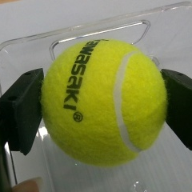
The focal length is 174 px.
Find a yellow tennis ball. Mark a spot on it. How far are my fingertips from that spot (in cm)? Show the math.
Where the fingertips would meet: pixel (98, 88), depth ≈ 10.8 cm
Yellow tennis ball: pixel (102, 101), depth ≈ 7.7 cm
Ahead = object depth - fingertip depth = 7.7 - 10.8 = -3.1 cm
Right of the fingertips ≈ 0.1 cm
Down from the fingertips ≈ 0.7 cm
Total distance = sqrt(ahead^2 + right^2 + down^2) = sqrt((-3.1)^2 + 0.1^2 + 0.7^2) = 3.2 cm
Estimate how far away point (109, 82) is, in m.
0.078
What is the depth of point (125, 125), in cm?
7.9
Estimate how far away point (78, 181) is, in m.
0.155
